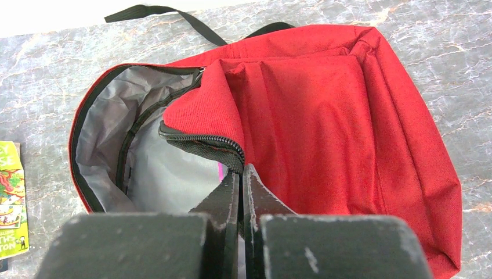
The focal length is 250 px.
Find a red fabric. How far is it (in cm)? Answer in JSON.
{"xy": [308, 94], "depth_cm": 32.4}
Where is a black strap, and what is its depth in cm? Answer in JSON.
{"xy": [137, 11], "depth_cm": 46.4}
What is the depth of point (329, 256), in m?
0.031
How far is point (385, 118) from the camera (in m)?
0.306
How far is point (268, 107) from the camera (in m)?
0.319
